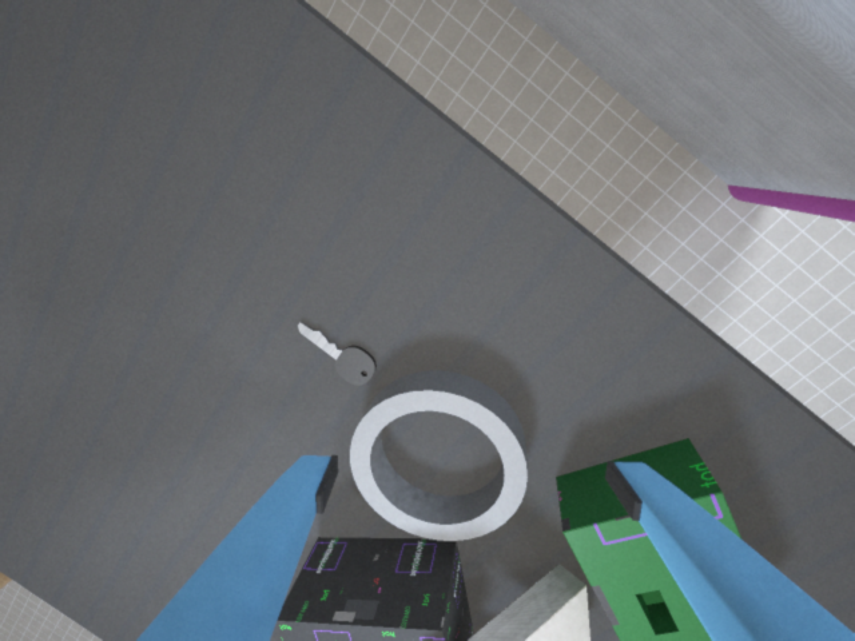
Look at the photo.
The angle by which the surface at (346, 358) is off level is 1°.
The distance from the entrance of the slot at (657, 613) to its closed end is 17 mm.
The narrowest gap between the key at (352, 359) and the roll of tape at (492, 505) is 10 mm.
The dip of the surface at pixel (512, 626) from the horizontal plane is 90°.
